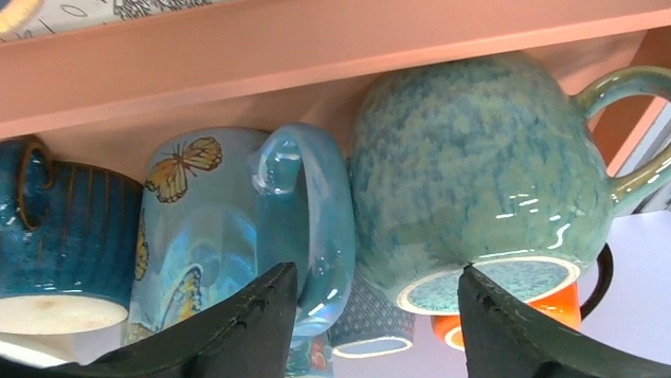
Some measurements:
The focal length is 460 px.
### Asked to hand over the left-hand one of the two as seen in the picture, which would you give, the seahorse mug at (485, 191) or the dark blue cup at (36, 259)?
the dark blue cup

### To guide a person at the camera from the seahorse mug at (485, 191) to the dark blue cup at (36, 259), do I say go right or left?
left

